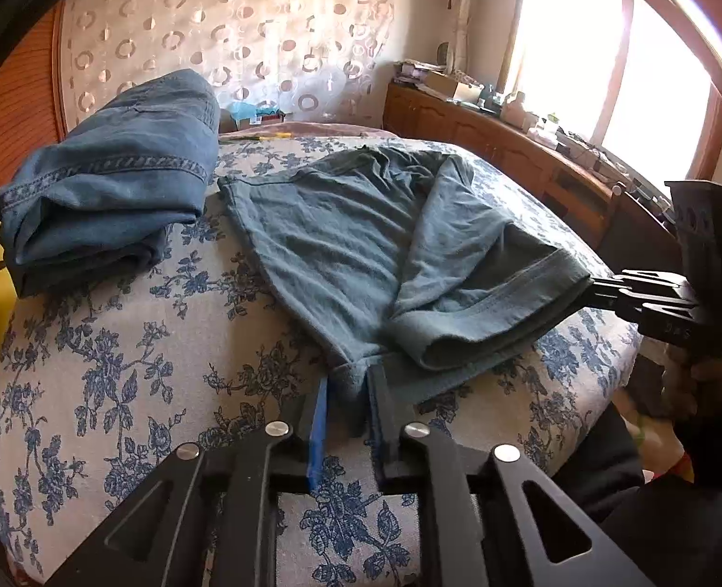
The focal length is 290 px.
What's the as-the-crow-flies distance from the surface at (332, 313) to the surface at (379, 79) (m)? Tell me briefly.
The surface at (332, 313) and the surface at (379, 79) are 2.29 m apart.
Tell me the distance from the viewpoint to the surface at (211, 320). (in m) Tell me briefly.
Measured from the camera, the surface at (211, 320) is 0.15 m away.
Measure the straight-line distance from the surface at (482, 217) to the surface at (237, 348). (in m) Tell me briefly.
The real-world distance between the surface at (482, 217) and the surface at (237, 348) is approximately 0.21 m.
